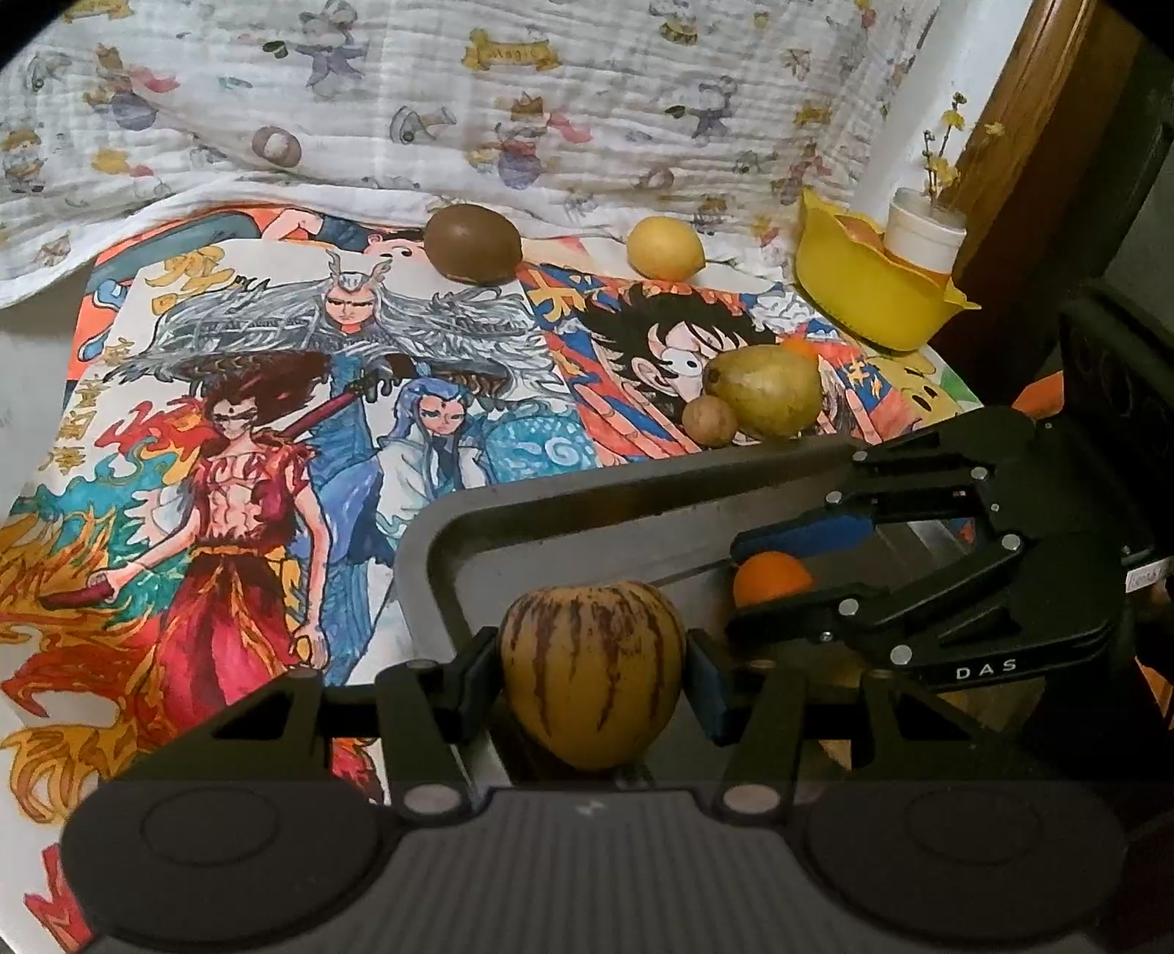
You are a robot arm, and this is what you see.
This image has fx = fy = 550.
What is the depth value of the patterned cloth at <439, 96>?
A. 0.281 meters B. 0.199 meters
A.
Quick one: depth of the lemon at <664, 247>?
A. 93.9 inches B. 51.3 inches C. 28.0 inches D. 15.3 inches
D.
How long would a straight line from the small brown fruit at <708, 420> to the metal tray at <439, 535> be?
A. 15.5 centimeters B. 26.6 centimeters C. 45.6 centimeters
A.
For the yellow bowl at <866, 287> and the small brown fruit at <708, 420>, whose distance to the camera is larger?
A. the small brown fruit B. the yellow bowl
B.
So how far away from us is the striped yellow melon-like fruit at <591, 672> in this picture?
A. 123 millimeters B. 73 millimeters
A.
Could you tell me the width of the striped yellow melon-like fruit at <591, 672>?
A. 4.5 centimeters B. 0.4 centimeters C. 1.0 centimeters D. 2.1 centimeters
A.
